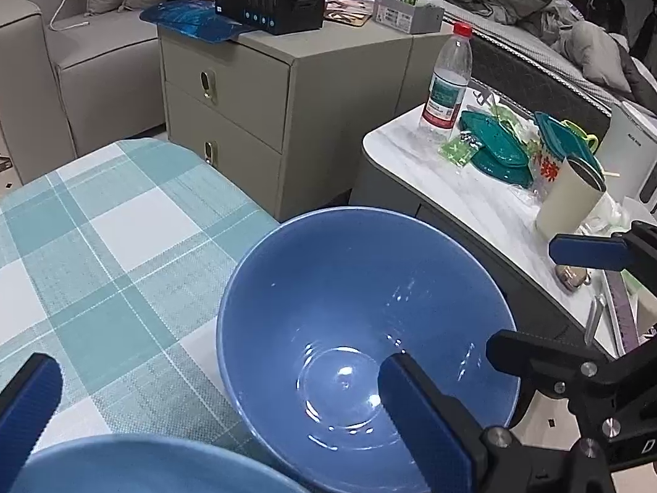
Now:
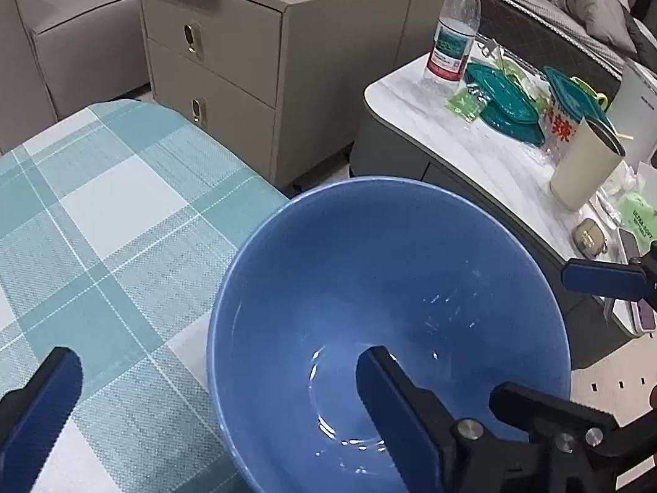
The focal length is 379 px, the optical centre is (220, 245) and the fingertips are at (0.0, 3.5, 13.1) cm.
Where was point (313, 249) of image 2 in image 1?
[302, 262]
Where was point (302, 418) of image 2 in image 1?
[292, 405]
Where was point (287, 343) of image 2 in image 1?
[281, 343]
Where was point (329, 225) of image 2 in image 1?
[315, 243]
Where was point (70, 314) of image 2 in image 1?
[97, 315]
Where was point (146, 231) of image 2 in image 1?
[165, 251]
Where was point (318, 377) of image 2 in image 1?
[304, 368]
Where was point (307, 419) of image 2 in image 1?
[296, 406]
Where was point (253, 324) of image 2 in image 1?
[252, 325]
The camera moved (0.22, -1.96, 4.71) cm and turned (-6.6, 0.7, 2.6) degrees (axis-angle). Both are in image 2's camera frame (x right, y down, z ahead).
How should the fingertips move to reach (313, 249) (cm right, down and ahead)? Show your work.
In image 1: (302, 262)
Lens distortion: small
Corrected for the turn = (302, 262) rotated by (6.6, -0.7, -2.6) degrees = (297, 215)
Disparity in y = 215 - 249 = -34 px
Pixels from centre = 215 - 245 = -30 px
Depth = (focal length * move down - pixels from centre * move ahead) / disparity = (379 * (-1.96) - (-30) * 4.71) / (-34) = (-742.84 - (-141.3)) / (-34) = -601.54 / (-34) = 17.7 cm
Right of the camera = (x - centre x) * depth / focal length = (313 - 220) * 17.7 / 379 = 4.3 cm
Down from the camera = (y - centre y) * depth / focal length = (249 - 245) * 17.7 / 379 = 0.2 cm
From the fingertips = (right, down, depth) - fingertips = (4.3, 0.2, 17.7) - (0.0, 3.5, 13.1) = (4.3, -3.3, 4.6) cm
Between the fingers? no
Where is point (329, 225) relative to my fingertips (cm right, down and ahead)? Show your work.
In image 1: (315, 243)
Lens distortion: small
Corrected for the turn = (315, 243) rotated by (6.6, -0.7, -2.6) degrees = (310, 195)
Disparity in y = 195 - 225 = -30 px
Pixels from centre = 195 - 245 = -50 px
Depth = (focal length * move down - pixels from centre * move ahead) / disparity = (379 * (-1.96) - (-50) * 4.71) / (-30) = (-742.84 - (-235.5)) / (-30) = -507.34 / (-30) = 16.9 cm
Right of the camera = (x - centre x) * depth / focal length = (329 - 220) * 16.9 / 379 = 4.9 cm
Down from the camera = (y - centre y) * depth / focal length = (225 - 245) * 16.9 / 379 = -0.9 cm
From the fingertips = (right, down, depth) - fingertips = (4.9, -0.9, 16.9) - (0.0, 3.5, 13.1) = (4.9, -4.4, 3.8) cm
Between the fingers? no
